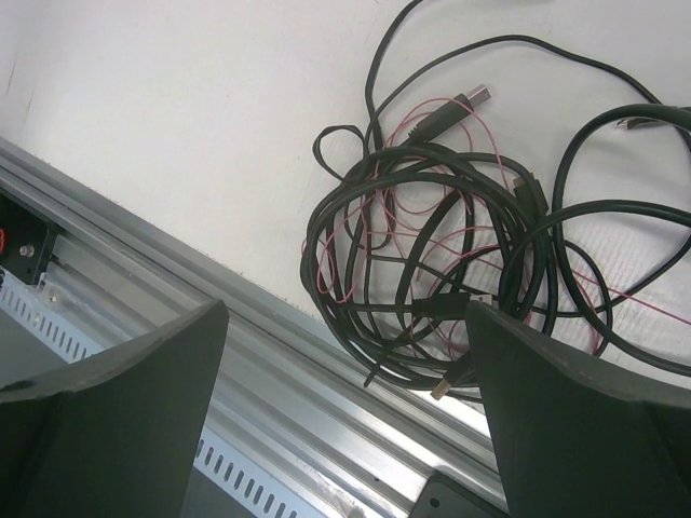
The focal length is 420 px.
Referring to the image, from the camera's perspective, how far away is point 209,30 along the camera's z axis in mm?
345

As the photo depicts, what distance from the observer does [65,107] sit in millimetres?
410

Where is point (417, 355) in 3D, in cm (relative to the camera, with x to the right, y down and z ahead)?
(4.7, 6.0, 27.8)

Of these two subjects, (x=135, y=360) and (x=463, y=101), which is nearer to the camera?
(x=135, y=360)

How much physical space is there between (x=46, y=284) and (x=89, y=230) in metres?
0.077

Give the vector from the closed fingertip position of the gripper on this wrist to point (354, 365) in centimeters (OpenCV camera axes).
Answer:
(0.7, 5.5, 15.4)

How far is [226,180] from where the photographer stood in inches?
13.42

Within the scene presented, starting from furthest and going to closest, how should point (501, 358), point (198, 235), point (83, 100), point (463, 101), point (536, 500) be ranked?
point (83, 100) → point (198, 235) → point (463, 101) → point (501, 358) → point (536, 500)

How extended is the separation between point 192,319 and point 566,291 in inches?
8.55

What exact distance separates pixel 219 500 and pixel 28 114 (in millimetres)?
424

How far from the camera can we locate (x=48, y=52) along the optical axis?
41.8cm

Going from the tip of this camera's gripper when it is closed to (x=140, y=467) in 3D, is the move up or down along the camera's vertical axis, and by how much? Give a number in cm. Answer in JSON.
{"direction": "down", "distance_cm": 2.7}

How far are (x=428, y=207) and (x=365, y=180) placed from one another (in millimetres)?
45

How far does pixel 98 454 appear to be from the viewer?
7.6cm

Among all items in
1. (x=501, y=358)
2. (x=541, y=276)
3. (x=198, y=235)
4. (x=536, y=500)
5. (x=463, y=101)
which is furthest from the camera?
(x=198, y=235)

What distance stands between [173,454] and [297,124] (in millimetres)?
260

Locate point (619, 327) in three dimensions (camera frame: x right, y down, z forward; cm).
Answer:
(15.7, 3.6, 24.1)

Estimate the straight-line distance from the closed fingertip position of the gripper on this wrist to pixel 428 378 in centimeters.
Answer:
13.5

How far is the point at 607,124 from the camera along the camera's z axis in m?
0.242

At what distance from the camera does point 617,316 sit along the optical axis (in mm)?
241

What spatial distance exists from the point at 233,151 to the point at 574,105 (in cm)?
24.4

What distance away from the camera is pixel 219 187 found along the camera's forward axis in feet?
1.126

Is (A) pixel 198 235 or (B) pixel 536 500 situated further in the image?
(A) pixel 198 235

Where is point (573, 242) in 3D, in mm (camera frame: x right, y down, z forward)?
(135, -13, 249)

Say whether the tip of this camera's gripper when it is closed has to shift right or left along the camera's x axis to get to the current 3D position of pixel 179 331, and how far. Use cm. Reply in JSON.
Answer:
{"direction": "left", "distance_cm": 4.3}

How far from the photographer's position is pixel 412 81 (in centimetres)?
28.3

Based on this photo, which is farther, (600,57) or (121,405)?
(600,57)
